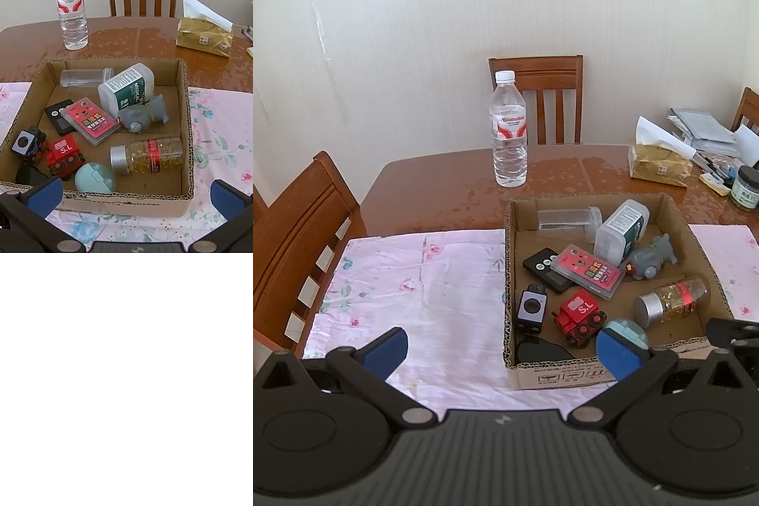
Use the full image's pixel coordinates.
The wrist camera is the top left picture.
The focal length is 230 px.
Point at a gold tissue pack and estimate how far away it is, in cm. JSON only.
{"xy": [204, 37], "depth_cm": 47.8}
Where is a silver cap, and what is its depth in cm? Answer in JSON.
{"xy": [119, 160], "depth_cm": 28.4}
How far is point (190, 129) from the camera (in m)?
0.285
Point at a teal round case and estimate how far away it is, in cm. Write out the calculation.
Pixel: (94, 177)
Edges: (74, 176), (113, 178)
Span in the image = sqrt((113 - 74)**2 + (178 - 176)**2) = 39 px
Actual span ~ 5.2 cm
Distance from the camera = focal length * actual span / span in the image = 230 * 5.2 / 39 = 30.7 cm
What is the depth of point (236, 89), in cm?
43.6
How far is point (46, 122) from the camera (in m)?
0.373
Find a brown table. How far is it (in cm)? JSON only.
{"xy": [22, 41], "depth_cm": 57.3}
